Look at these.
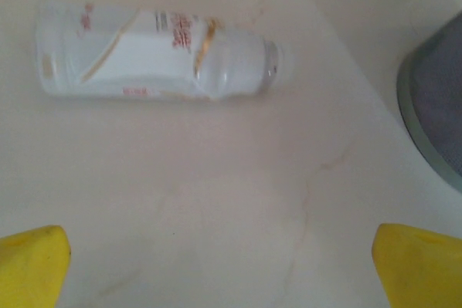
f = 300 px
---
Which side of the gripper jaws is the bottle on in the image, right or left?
left
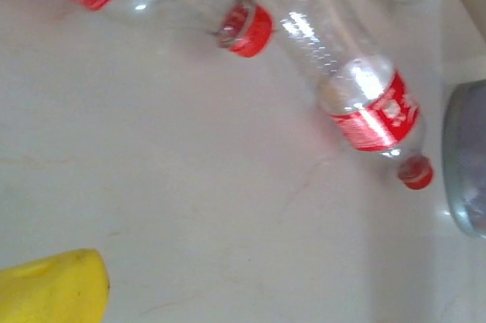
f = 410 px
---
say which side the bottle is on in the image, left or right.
right
